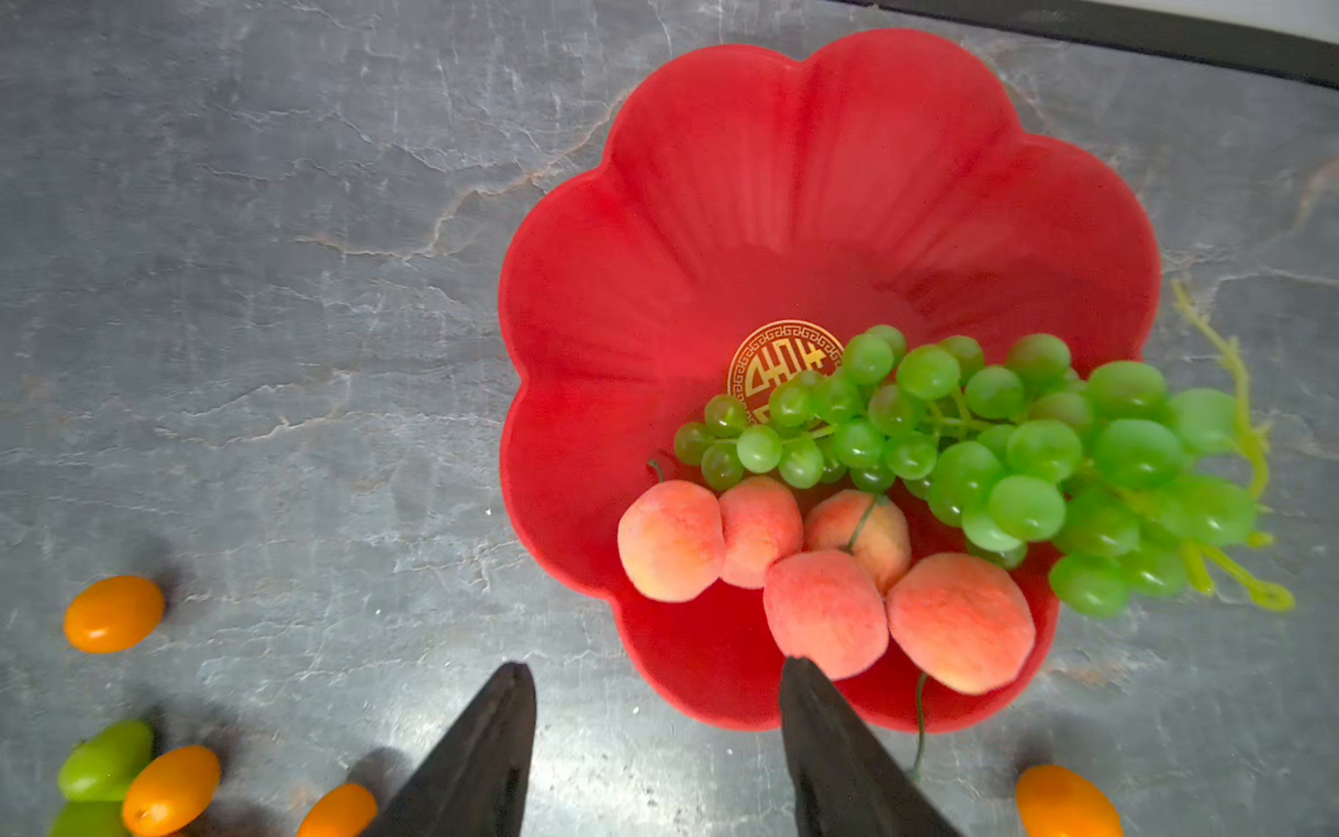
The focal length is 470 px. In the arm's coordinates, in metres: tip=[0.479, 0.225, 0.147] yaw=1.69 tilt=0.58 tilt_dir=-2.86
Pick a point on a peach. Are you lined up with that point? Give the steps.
Peach: at (959, 617)
Where the gripper would land: (672, 586)
Offset right in the image ≈ 0.094 m
Offset up in the image ≈ -0.005 m
Image right, in the arm's axes = (cos(yaw), sin(yaw)) = (cos(1.69), sin(1.69)) = (-0.119, 0.993)
Image up, in the arm's axes = (-sin(yaw), cos(yaw)) = (-0.993, -0.119)
Move = offset right × image right + offset up × image up = 0.094 × (-0.119, 0.993) + (-0.005) × (-0.993, -0.119) = (-0.006, 0.094) m
Target = tip + move = (0.479, 0.225) + (-0.006, 0.094) = (0.473, 0.319) m
Length of the move = √((-0.006)² + 0.094²) = 0.094 m
Lined up (within 0.02 m)? 0.094 ≥ 0.02, so no
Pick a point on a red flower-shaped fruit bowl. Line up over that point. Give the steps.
Red flower-shaped fruit bowl: at (844, 190)
Where the gripper would land: (672, 586)
Offset right in the image ≈ 0.078 m
Offset up in the image ≈ 0.158 m
Image right, in the arm's axes = (cos(yaw), sin(yaw)) = (cos(1.69), sin(1.69)) = (-0.119, 0.993)
Image up, in the arm's axes = (-sin(yaw), cos(yaw)) = (-0.993, -0.119)
Move = offset right × image right + offset up × image up = 0.078 × (-0.119, 0.993) + 0.158 × (-0.993, -0.119) = (-0.166, 0.059) m
Target = tip + move = (0.479, 0.225) + (-0.166, 0.059) = (0.313, 0.284) m
Length of the move = √((-0.166)² + 0.059²) = 0.176 m
Lined up before the move (within 0.02 m)? 0.176 ≥ 0.02, so no
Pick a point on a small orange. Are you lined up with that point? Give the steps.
Small orange: at (114, 614)
Where the gripper would land: (672, 586)
Offset right in the image ≈ -0.268 m
Offset up in the image ≈ -0.023 m
Image right, in the arm's axes = (cos(yaw), sin(yaw)) = (cos(1.69), sin(1.69)) = (-0.119, 0.993)
Image up, in the arm's axes = (-sin(yaw), cos(yaw)) = (-0.993, -0.119)
Move = offset right × image right + offset up × image up = -0.268 × (-0.119, 0.993) + (-0.023) × (-0.993, -0.119) = (0.055, -0.263) m
Target = tip + move = (0.479, 0.225) + (0.055, -0.263) = (0.534, -0.038) m
Length of the move = √(0.055² + (-0.263)²) = 0.269 m
Lined up (within 0.02 m)? 0.269 ≥ 0.02, so no
